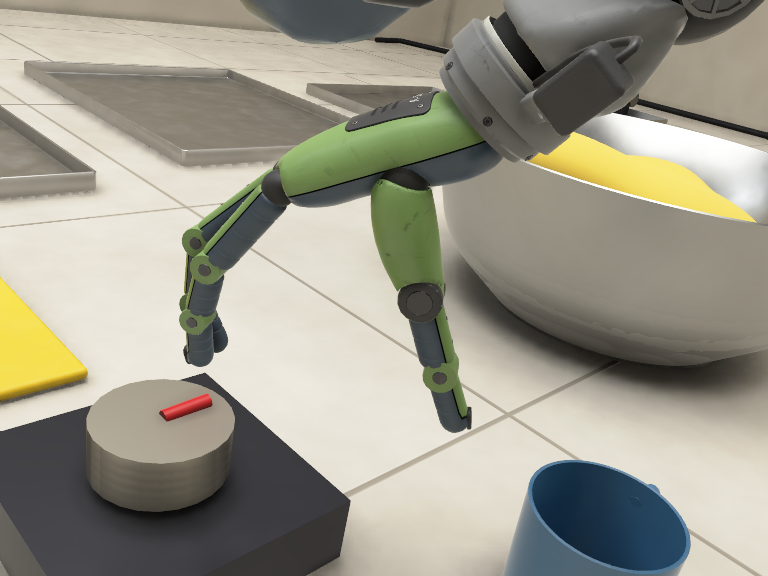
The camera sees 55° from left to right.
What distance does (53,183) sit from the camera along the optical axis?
101.9 centimetres

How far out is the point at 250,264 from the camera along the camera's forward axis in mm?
929

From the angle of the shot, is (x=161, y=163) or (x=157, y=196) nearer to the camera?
(x=157, y=196)

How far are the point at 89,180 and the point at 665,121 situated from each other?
6.756 ft

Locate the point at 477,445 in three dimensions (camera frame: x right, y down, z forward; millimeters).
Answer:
(84, 142, 657)

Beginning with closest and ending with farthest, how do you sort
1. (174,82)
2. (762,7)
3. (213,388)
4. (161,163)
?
(213,388) < (161,163) < (174,82) < (762,7)

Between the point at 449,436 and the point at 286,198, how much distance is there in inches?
15.27

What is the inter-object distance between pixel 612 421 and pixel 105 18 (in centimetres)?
311.6

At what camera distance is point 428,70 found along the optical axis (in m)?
3.509

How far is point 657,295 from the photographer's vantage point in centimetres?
73.2

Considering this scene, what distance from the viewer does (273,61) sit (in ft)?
9.524

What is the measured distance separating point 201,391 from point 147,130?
938 millimetres

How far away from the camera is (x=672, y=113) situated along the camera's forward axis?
3.599 m

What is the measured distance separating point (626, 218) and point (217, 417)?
1.417ft

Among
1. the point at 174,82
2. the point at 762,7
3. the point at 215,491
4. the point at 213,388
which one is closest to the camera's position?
the point at 215,491

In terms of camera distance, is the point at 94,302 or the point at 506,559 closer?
the point at 506,559

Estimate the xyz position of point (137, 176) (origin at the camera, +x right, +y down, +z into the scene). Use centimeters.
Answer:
(-39.2, -17.8, 116.2)

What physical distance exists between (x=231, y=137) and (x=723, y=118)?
296.5 centimetres

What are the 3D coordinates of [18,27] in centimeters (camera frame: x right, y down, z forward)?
(-129.0, -91.9, 257.5)

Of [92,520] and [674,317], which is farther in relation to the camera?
[674,317]

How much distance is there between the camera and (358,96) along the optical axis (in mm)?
2147

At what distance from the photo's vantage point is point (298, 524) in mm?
458

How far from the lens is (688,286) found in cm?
71.8
